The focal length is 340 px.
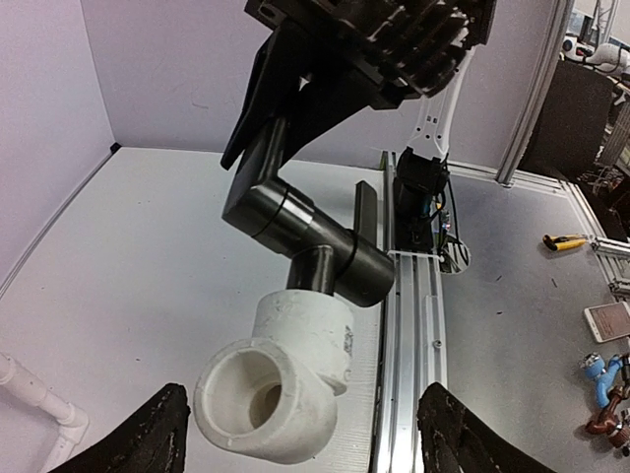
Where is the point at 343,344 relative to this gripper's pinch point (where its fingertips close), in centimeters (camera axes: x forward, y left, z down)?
(1.1, -1.2, -1.5)

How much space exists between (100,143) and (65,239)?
337mm

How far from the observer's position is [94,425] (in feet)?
1.119

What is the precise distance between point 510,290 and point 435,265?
0.147 meters

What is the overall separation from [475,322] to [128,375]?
0.524 m

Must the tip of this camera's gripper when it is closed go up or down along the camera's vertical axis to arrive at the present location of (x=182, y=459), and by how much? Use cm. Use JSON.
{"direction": "down", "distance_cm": 1.9}

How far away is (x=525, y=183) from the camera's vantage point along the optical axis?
0.724m

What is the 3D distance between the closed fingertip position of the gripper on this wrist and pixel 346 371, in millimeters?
16

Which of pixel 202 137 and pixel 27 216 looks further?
pixel 202 137

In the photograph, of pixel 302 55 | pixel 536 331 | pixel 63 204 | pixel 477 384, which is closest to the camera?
pixel 302 55

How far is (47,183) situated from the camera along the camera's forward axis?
24.23 inches

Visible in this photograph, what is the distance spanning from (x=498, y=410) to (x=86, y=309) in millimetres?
652

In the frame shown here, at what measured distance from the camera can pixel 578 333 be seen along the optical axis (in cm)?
43.6

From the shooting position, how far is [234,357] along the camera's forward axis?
9.1 cm

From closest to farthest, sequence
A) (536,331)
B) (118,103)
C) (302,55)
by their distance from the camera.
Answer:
(302,55) < (536,331) < (118,103)

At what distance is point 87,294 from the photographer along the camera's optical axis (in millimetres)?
491

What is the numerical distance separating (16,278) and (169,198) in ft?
1.251

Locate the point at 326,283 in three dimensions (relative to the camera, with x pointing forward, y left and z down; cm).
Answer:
(12.5, -0.7, 2.0)

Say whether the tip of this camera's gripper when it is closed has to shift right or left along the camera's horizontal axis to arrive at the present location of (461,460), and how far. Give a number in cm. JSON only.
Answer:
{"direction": "right", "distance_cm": 3.8}

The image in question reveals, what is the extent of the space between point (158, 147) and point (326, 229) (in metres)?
0.837

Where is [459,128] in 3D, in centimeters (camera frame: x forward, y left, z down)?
(68.1, -34.5, -23.0)

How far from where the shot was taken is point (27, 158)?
54.0cm

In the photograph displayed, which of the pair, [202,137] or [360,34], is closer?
[360,34]

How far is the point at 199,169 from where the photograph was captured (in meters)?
0.738

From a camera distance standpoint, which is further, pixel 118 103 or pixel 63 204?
pixel 118 103

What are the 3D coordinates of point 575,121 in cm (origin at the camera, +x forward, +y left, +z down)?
(103.8, -112.3, -45.5)

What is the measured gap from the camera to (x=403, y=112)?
0.673 metres
